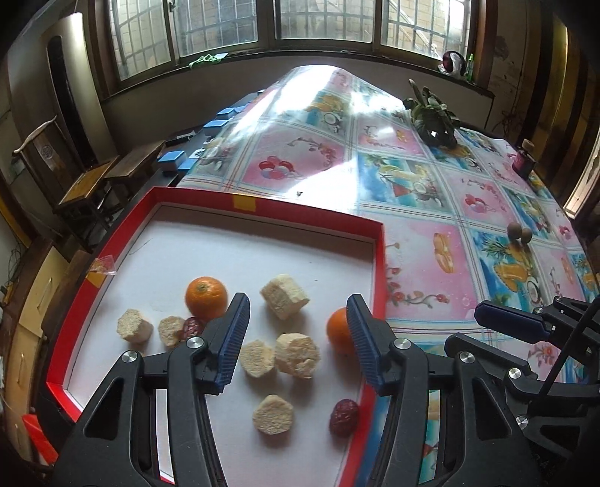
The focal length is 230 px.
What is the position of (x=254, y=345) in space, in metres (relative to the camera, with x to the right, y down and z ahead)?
(-0.029, 0.068, 0.142)

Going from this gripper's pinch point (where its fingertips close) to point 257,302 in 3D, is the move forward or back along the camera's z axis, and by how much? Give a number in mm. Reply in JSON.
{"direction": "forward", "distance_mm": 48}

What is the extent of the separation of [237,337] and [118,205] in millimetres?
1821

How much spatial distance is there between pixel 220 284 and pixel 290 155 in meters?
0.216

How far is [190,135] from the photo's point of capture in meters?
1.026

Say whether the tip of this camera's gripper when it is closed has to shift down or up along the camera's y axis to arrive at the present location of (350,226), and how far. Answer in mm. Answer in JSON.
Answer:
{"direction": "up", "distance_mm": 52}

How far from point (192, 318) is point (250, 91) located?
4.392ft

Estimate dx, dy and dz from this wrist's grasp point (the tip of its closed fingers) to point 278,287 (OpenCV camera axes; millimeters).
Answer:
(-13, -5, 27)

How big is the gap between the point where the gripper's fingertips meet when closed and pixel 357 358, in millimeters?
69

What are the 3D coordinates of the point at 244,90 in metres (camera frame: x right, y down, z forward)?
(-0.304, -0.887, 1.088)

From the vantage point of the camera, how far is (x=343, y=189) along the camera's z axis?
0.920 ft

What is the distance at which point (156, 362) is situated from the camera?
6.5 centimetres

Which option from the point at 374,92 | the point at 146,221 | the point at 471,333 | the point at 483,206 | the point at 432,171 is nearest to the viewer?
the point at 471,333

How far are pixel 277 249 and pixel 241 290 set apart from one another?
0.171 feet

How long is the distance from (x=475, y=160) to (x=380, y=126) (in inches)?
8.72

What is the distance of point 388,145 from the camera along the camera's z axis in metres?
0.361

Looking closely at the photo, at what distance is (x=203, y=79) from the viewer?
1.029 meters

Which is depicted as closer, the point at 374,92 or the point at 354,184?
the point at 354,184

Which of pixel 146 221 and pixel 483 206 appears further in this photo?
pixel 483 206

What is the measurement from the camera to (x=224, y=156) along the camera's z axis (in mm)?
289

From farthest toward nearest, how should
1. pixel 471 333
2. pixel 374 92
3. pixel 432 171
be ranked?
pixel 374 92, pixel 432 171, pixel 471 333

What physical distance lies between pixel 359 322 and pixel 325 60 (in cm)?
130.0

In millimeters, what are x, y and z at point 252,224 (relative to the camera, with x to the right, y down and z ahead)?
(-45, -20, 230)

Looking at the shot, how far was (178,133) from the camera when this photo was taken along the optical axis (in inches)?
43.57

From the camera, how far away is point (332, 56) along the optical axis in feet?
2.945

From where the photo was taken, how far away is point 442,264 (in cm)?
20.4
